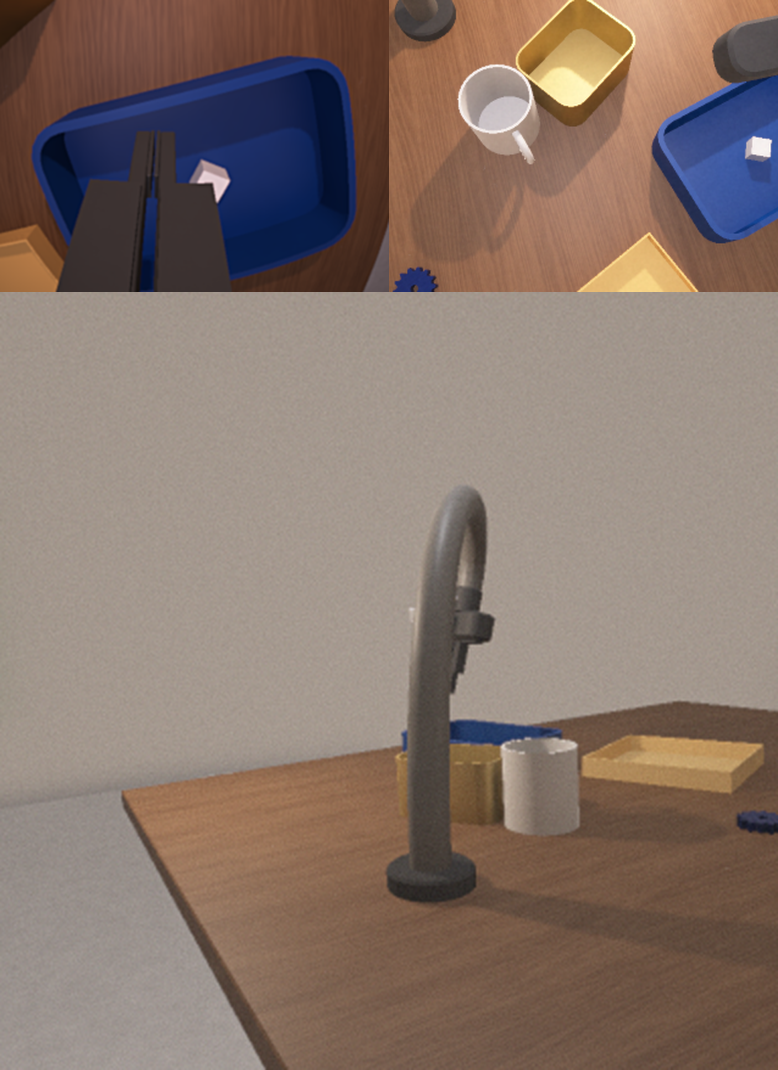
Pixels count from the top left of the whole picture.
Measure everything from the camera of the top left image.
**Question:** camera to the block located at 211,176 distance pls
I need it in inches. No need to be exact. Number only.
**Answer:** 10

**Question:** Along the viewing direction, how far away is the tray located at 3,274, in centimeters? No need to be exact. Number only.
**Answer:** 31

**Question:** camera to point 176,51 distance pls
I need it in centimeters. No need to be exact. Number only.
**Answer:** 24

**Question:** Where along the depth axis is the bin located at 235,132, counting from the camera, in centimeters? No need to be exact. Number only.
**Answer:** 26

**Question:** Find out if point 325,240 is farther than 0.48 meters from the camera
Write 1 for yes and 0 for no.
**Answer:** 0

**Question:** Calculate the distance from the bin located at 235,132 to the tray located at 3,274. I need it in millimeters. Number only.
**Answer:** 350

